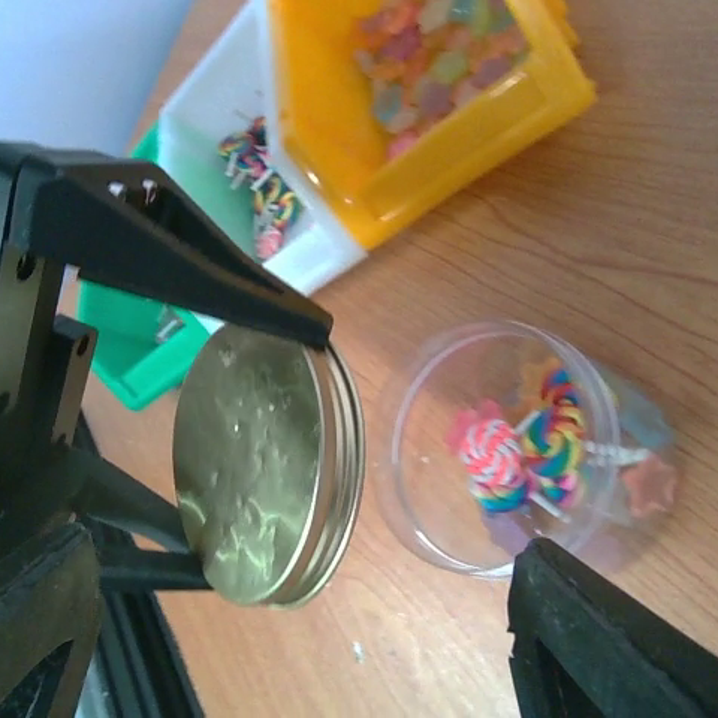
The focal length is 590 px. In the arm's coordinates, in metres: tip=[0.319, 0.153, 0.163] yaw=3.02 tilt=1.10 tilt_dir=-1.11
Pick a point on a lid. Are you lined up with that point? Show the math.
Lid: at (269, 433)
Spot straight below the gripper: (657, 585)
Error right in the image ≈ -0.047 m
Error up in the image ≈ 0.037 m
Image right, in the arm's axes = (cos(yaw), sin(yaw)) = (cos(3.02), sin(3.02)) = (-0.993, 0.121)
Image up, in the arm's axes = (-sin(yaw), cos(yaw)) = (-0.121, -0.993)
Move = error right × image right + error up × image up = -0.047 × (-0.993, 0.121) + 0.037 × (-0.121, -0.993) = (0.042, -0.042) m
Target = tip + move = (0.319, 0.153) + (0.042, -0.042) = (0.361, 0.111) m
Distance to move = √(0.042² + (-0.042)²) = 0.059 m
Lined up (within 0.02 m)? 0.059 ≥ 0.02, so no
